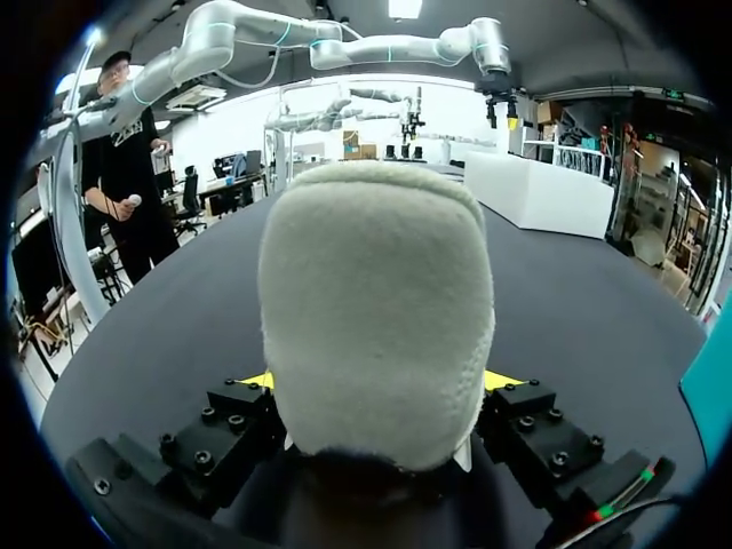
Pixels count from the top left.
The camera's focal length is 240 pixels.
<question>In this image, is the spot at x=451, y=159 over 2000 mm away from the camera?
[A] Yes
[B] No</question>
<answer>[A] Yes</answer>
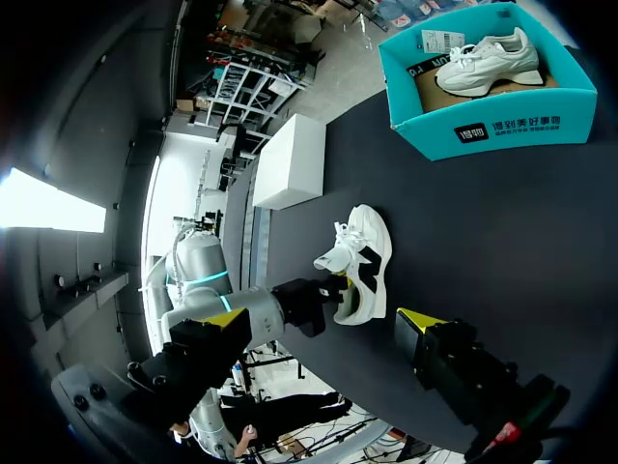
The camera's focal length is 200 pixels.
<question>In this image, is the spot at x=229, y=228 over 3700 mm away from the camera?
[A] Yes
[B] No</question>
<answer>[B] No</answer>
